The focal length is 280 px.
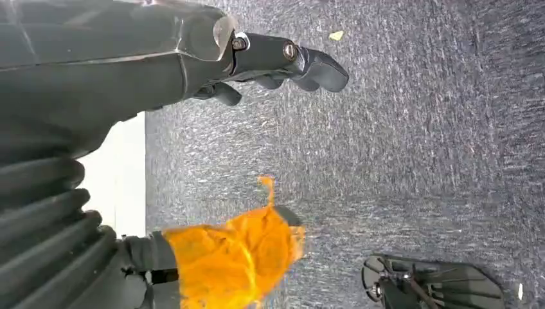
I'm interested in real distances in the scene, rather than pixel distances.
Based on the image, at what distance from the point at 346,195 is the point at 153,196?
0.877 m

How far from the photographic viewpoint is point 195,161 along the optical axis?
3.189 ft

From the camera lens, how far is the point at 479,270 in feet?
1.467

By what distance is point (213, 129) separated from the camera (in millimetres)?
910

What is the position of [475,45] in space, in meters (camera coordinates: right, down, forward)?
(0.329, -0.191, 0.460)

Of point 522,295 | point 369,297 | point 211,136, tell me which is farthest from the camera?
point 211,136

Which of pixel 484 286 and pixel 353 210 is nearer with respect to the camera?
pixel 484 286

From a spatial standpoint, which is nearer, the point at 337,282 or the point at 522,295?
the point at 522,295

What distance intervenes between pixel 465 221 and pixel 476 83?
23.2 cm

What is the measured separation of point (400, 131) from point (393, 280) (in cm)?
27.7

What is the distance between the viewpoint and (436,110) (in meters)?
0.496

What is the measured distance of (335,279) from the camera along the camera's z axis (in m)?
0.624

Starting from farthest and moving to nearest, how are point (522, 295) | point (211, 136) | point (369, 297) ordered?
point (211, 136)
point (369, 297)
point (522, 295)

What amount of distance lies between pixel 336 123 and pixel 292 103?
0.138 m

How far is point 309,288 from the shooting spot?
0.667m

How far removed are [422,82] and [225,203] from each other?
62.4 cm

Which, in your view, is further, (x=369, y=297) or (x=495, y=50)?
(x=369, y=297)

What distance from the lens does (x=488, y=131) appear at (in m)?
0.446

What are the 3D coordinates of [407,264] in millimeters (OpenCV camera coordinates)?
(239, 195, 510)

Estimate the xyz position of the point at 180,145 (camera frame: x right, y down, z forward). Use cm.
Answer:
(-36.6, -5.2, 103.1)

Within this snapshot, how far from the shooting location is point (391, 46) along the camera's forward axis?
0.549 metres

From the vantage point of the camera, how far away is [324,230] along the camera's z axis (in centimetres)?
64.2

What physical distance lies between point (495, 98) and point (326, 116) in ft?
1.030
